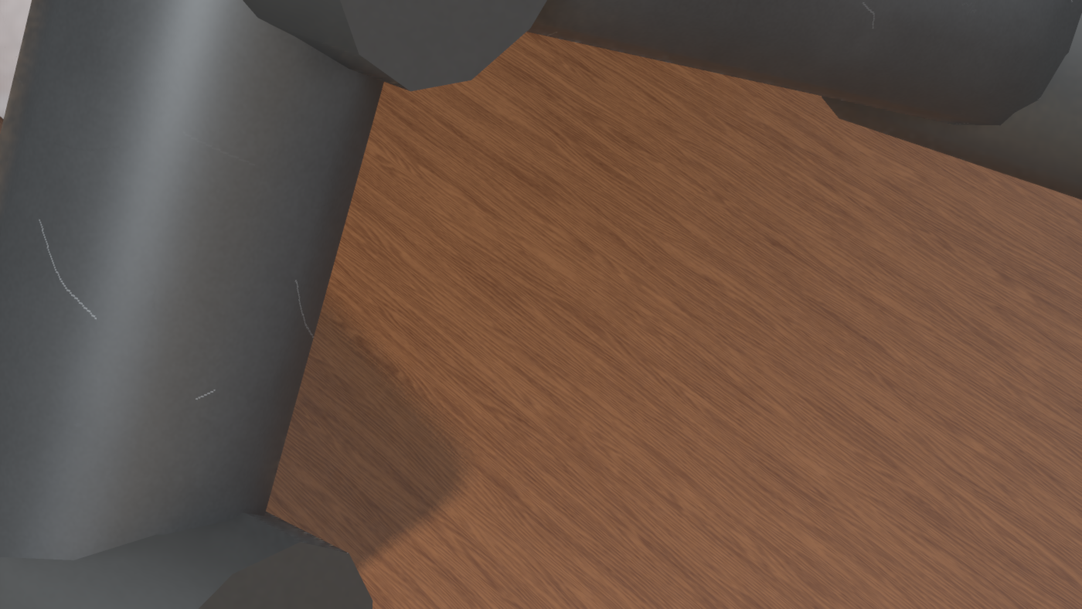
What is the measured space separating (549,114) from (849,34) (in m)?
1.923

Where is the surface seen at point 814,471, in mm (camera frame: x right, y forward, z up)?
(258, 1868, -158)

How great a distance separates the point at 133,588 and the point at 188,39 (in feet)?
0.285

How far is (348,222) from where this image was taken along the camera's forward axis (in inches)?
85.80

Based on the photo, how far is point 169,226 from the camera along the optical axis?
30.7 centimetres

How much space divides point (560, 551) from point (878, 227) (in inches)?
22.35

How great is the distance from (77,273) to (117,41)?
0.121 feet

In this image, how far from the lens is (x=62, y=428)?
1.031 ft

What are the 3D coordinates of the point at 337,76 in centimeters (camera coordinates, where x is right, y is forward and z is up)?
(-3.2, 31.3, 3.6)

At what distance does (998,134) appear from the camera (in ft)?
1.543

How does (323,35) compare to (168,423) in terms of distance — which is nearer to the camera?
(323,35)

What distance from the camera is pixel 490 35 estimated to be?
323 mm

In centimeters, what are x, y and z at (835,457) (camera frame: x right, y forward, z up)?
(28.1, 188.0, -14.6)

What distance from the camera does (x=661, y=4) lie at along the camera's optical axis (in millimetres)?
363

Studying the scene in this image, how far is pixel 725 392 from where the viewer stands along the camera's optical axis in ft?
6.409

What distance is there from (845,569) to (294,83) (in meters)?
1.526

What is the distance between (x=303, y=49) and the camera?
30.7 cm

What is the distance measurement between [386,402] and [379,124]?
0.469m

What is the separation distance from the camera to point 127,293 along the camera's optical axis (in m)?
0.309
